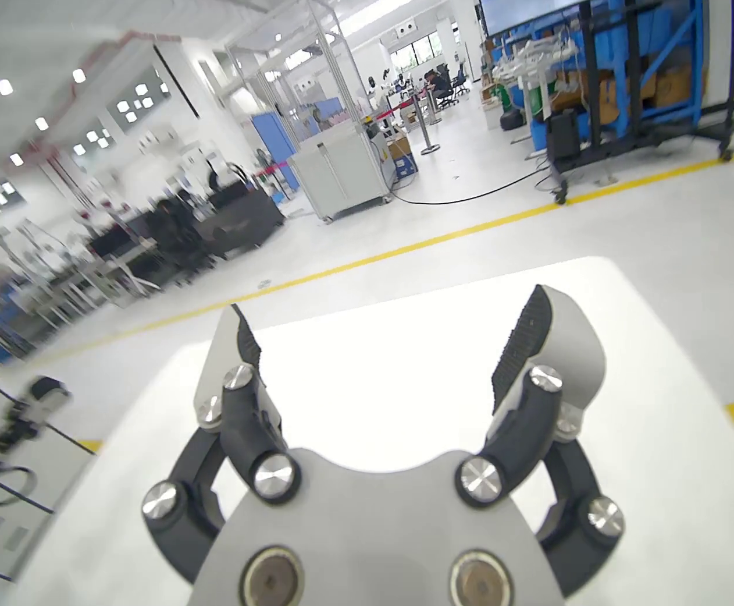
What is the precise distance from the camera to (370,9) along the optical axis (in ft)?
15.288

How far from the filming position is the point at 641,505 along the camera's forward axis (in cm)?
20.3

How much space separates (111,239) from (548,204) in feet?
16.544

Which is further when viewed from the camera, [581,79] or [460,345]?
[581,79]

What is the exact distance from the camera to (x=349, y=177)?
10.089 ft

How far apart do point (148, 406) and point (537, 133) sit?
330.0cm

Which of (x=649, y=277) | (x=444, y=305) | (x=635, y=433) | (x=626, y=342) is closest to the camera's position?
(x=635, y=433)

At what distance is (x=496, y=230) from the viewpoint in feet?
5.917

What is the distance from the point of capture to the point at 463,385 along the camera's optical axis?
0.346m

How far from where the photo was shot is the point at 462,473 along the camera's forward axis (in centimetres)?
5.9

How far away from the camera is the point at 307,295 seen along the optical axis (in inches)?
86.78

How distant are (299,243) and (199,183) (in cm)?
186.4

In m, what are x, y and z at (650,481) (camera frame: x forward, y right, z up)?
(0.210, 0.232, -0.147)

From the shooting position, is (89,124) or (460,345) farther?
(89,124)

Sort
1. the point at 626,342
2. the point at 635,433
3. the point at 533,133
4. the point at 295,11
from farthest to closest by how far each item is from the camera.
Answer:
the point at 295,11 > the point at 533,133 > the point at 626,342 > the point at 635,433

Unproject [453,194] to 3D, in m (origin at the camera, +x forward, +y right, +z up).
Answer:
(2.546, 0.828, 1.021)

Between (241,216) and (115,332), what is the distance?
87.08 inches

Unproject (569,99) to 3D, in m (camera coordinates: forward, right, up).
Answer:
(2.106, 1.696, 1.692)

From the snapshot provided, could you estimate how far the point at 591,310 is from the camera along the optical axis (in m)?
0.343

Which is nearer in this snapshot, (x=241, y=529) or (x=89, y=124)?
(x=241, y=529)

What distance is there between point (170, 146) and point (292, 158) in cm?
271.9

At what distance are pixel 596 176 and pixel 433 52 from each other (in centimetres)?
577.9

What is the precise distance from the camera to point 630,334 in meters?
0.301
